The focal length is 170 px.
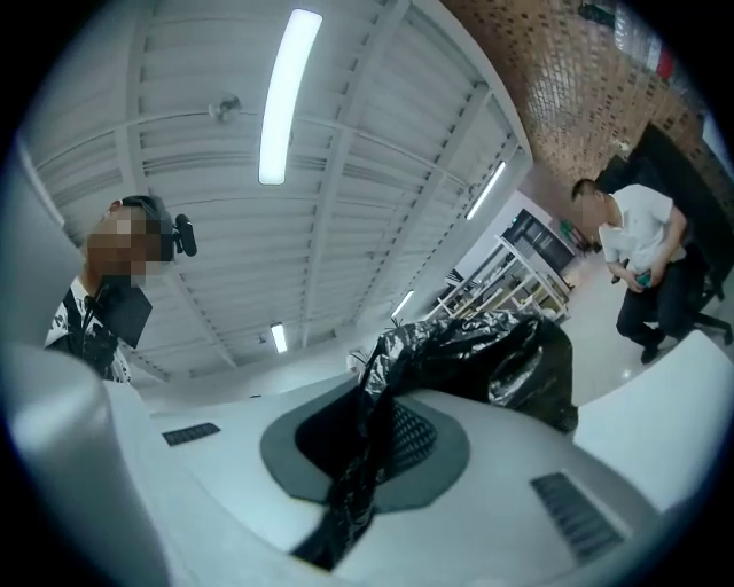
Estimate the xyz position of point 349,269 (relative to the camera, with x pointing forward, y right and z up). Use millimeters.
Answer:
(2970, -339, 368)

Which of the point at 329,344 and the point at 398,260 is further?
the point at 329,344

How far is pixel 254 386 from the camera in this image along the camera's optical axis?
3.022 m

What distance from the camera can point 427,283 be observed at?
15.581ft

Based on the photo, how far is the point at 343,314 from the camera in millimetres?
4259

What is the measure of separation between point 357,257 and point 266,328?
2209mm

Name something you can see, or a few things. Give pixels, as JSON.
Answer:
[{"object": "bag", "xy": [365, 453]}]

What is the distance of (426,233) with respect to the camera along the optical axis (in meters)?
3.197

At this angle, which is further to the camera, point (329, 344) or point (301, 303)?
point (329, 344)

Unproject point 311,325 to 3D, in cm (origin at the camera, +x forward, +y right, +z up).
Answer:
(384.2, -133.0, -79.1)

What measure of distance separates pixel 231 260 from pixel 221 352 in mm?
2051

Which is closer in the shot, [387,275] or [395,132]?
[395,132]

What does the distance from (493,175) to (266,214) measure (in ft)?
10.506

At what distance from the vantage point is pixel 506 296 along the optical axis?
8.907 ft

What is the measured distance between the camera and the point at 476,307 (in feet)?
10.953

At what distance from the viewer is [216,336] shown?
2349 millimetres

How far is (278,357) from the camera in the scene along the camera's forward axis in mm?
3701

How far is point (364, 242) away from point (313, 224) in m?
0.889
